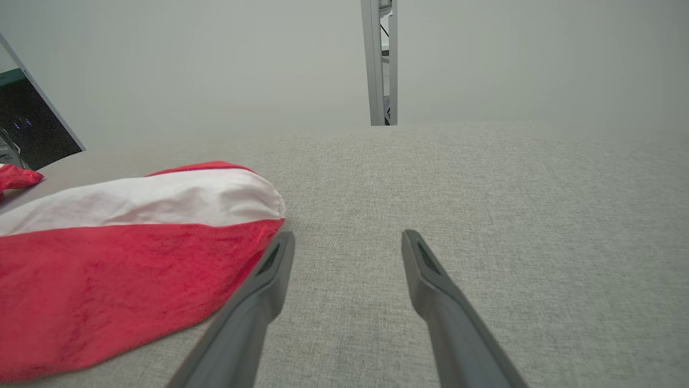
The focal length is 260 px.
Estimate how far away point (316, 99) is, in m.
0.640
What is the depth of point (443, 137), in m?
0.318
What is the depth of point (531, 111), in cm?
56.6
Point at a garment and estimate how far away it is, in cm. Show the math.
Position in the image: (132, 251)
Edges: (119, 179), (151, 340)
Size in the image = √((151 - 119)² + (340 - 179)²) = 164 px
Physical size ≈ 10.0 cm
Depth = focal length × physical size / size in the image = 260 × 10.0 / 164 = 15.9 cm
